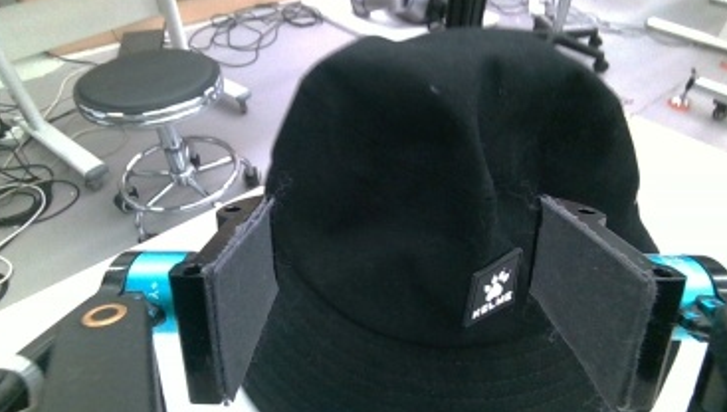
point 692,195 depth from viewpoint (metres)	0.37
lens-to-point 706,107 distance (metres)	1.87
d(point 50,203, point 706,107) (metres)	2.53
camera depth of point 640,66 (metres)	2.16
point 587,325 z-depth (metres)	0.08
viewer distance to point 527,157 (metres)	0.20
